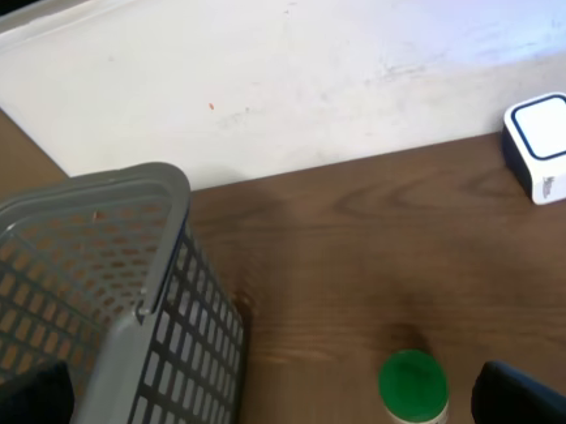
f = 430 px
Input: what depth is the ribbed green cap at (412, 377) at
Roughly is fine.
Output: 42 cm
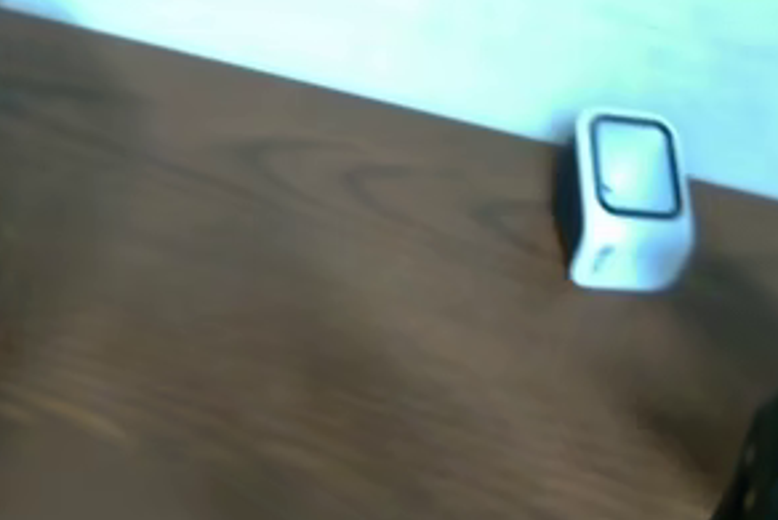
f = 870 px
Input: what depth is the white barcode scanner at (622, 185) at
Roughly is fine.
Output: 65 cm
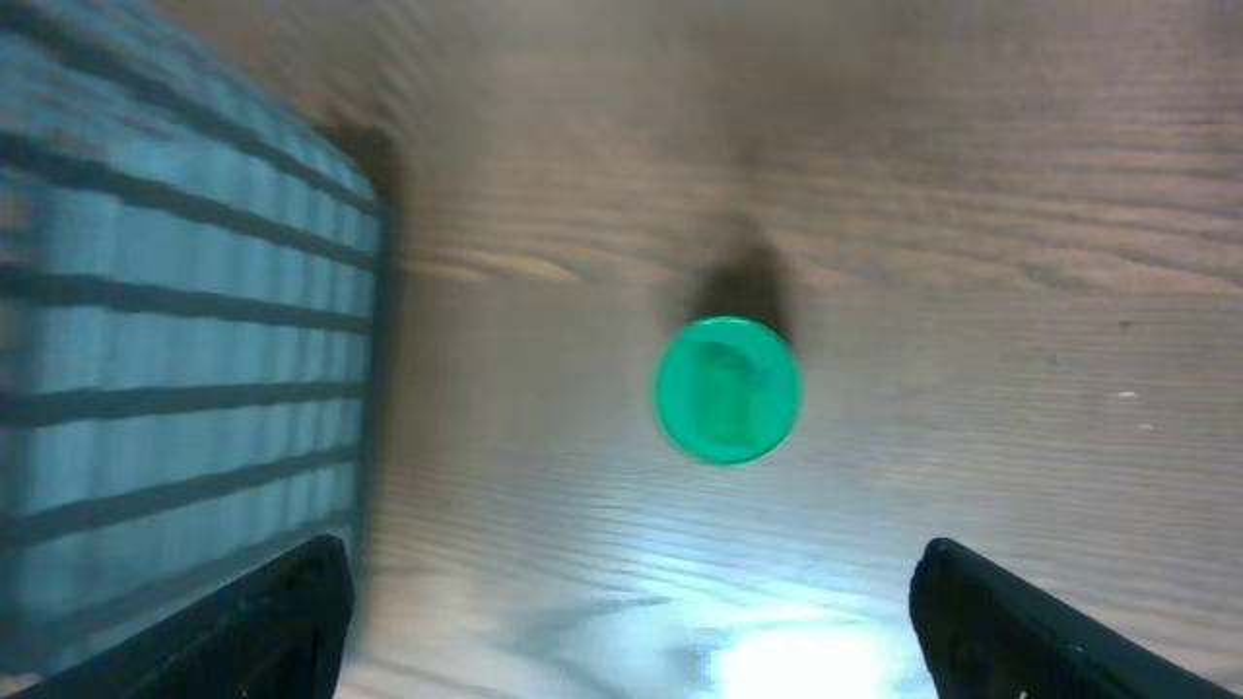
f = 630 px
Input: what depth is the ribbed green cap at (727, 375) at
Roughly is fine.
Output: 28 cm
